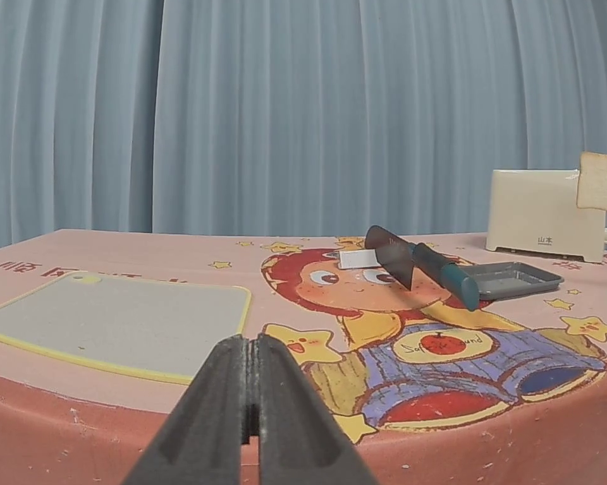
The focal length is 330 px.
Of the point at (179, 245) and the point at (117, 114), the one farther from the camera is the point at (117, 114).
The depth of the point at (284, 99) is 116.5 cm.
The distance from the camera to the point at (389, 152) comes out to 127.1 cm.
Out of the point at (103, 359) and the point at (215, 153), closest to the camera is the point at (103, 359).
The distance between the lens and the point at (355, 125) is 121.7 cm.
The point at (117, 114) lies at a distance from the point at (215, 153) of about 42.2 cm.
